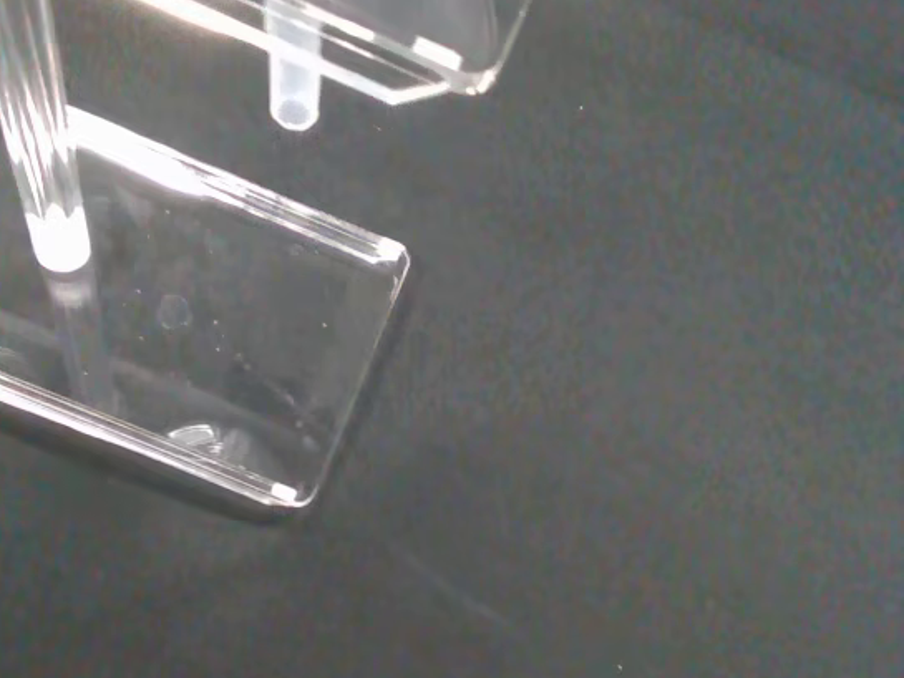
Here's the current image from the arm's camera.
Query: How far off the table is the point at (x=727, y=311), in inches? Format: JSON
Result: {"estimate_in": 0.0}
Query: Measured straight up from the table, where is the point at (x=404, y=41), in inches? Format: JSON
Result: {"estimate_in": 7.2}
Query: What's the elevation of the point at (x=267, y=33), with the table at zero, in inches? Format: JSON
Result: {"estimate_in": 7.0}
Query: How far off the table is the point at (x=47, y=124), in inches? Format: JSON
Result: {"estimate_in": 2.8}
